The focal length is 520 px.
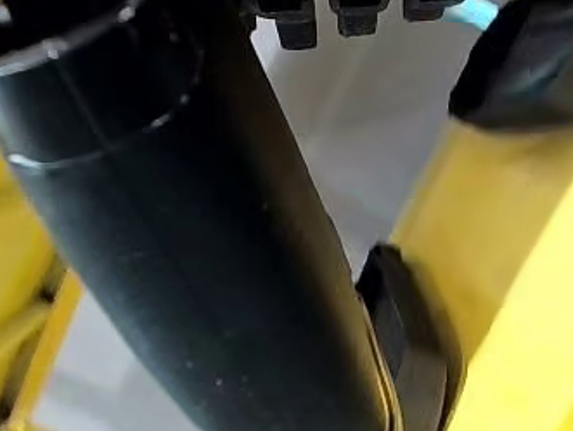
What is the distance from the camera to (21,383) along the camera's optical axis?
72.7 centimetres

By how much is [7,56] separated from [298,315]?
4.1 cm

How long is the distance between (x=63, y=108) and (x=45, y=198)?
0.037 feet

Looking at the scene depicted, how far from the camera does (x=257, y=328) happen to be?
0.207ft

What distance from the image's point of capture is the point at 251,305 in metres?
0.061

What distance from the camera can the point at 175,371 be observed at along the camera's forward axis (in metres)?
0.065

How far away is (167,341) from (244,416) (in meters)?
0.015

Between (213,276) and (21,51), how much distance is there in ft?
0.095

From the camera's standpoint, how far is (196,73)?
0.051 metres

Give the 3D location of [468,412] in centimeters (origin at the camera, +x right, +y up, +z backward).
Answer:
(10.5, -11.3, -30.5)

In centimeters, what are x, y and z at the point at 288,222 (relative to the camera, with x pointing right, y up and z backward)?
(0.0, -0.1, -6.1)

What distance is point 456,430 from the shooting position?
1.018ft

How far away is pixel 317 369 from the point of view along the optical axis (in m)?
0.069

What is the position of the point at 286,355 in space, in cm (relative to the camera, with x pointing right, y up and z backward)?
(0.0, -1.7, -6.6)

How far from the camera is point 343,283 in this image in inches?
2.79

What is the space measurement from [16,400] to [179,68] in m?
0.811

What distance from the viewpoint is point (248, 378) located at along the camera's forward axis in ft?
0.216
